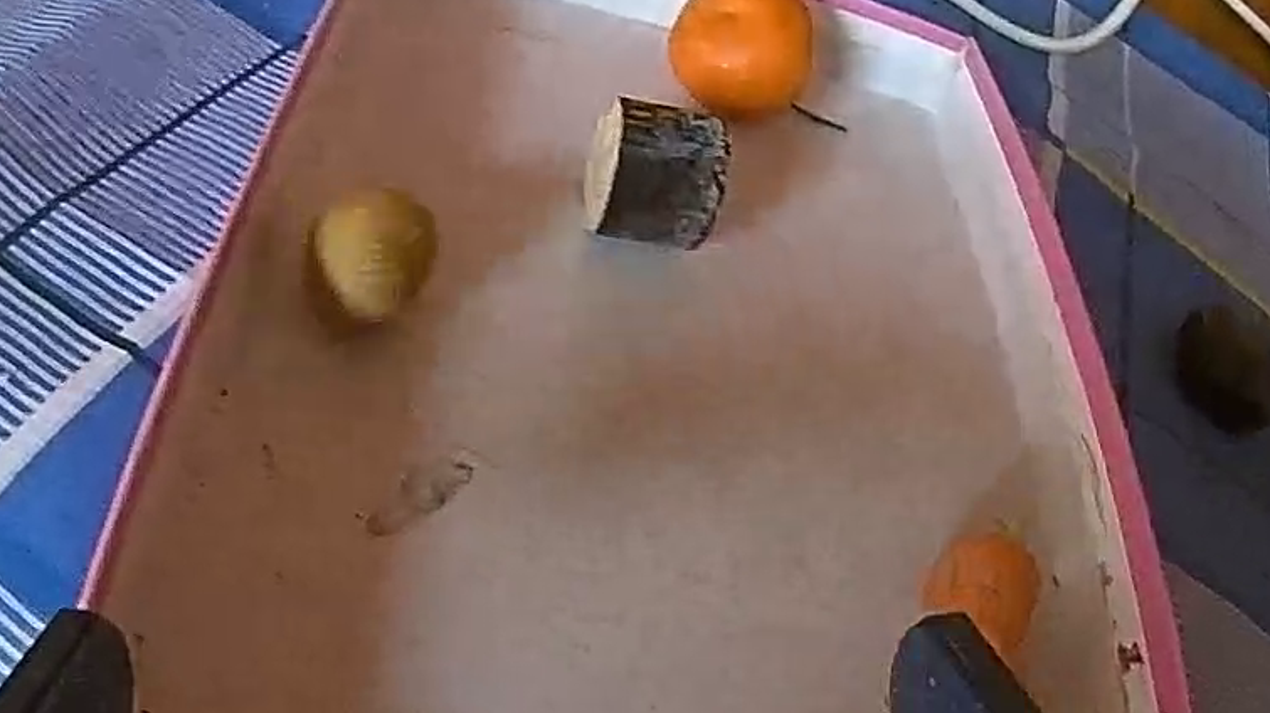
Check whether the width of the small round brown fruit is under 40 mm. True or false?
=> true
Give me the range from the camera to the pink tray.
=> approx. 184 mm
What is the direct line distance between the pink tray at (249, 217) and the small round brown fruit at (370, 254)?
=> approx. 24 mm
Which sits in front relative to the camera, the carrot or the orange?
=> the carrot
